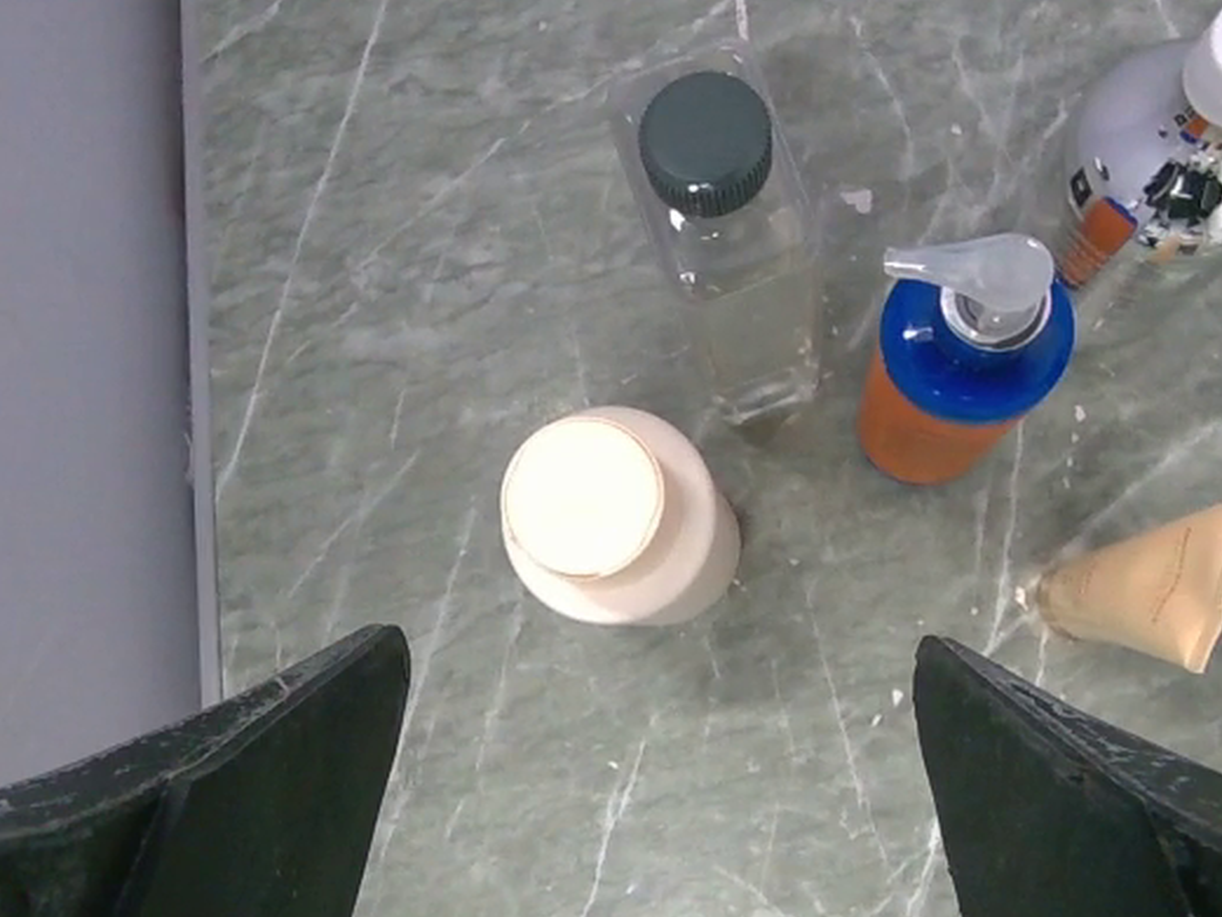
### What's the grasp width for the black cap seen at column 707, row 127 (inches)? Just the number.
1.4

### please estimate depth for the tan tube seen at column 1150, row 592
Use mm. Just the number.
276

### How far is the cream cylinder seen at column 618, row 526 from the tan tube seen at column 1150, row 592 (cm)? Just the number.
16.2

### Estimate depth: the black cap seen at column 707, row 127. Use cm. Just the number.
23.8

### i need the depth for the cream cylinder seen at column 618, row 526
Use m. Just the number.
0.256

